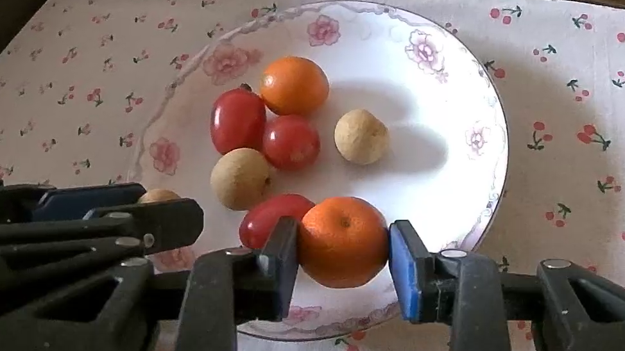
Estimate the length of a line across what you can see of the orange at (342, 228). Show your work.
True size ≈ 2.8 cm
Edges: (342, 196), (342, 287)
Size in the image = 287 - 196 = 91 px
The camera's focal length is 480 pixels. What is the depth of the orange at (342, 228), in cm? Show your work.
Depth = focal length · true size / size in the image = 480 · 2.8 / 91 = 14.8 cm
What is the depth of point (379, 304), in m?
0.176
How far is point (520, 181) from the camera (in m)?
0.224
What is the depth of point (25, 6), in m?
0.411
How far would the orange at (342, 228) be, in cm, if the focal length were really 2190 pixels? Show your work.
Depth = focal length · true size / size in the image = 2190 · 2.8 / 91 = 67.4 cm
